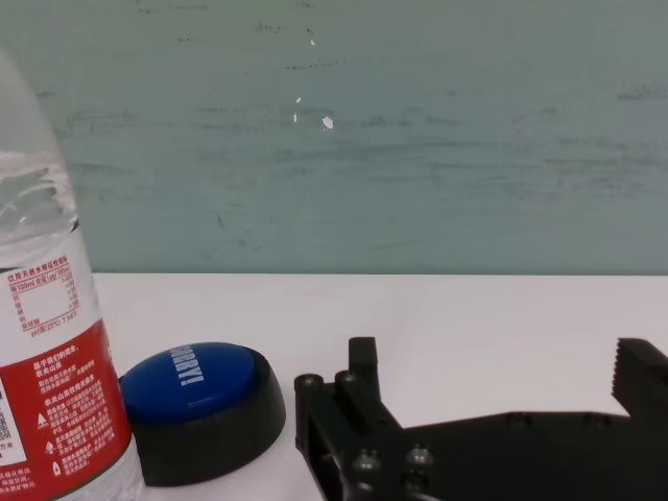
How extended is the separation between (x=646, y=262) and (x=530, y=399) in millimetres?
196

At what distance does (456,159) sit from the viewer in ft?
1.532

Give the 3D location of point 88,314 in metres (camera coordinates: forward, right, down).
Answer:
(0.229, -0.092, 0.020)

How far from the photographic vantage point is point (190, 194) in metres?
0.538

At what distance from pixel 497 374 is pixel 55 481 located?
228 millimetres

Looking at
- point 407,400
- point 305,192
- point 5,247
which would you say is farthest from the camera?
point 305,192

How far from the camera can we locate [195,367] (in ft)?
0.998

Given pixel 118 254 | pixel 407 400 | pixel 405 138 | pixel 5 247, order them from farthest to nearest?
pixel 118 254
pixel 405 138
pixel 407 400
pixel 5 247

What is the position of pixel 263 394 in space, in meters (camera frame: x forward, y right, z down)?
(0.304, -0.038, 0.065)

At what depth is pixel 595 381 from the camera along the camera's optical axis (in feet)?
1.106

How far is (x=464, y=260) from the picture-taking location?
49.4 cm

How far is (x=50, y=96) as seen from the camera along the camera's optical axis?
21.33 inches

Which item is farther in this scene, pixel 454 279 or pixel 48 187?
pixel 454 279

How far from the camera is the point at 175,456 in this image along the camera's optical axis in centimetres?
28.0

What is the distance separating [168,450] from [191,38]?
0.333 metres

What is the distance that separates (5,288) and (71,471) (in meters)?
0.070

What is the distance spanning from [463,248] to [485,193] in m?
0.047

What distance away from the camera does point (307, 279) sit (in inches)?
20.44

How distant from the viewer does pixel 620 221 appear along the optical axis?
1.491ft

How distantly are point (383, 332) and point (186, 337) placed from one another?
0.449ft

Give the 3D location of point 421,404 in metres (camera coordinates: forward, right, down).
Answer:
(0.332, 0.041, 0.076)

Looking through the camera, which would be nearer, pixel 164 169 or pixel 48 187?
pixel 48 187

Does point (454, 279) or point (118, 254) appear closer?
point (454, 279)
